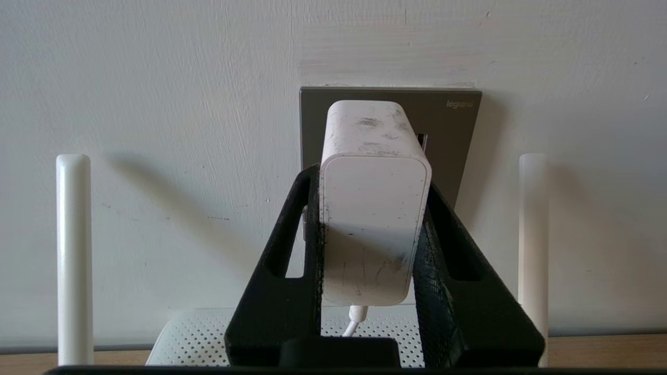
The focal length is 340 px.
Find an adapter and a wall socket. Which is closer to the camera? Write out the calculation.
Adapter: at (372, 208), depth ≈ 9.9 cm
Wall socket: at (453, 140), depth ≈ 17.5 cm
Depths: 9.9 < 17.5
Closer: adapter
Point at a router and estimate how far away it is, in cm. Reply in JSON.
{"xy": [193, 338], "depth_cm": 22.7}
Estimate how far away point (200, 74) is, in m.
0.166
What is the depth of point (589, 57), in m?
0.164
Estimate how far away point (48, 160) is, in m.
0.190
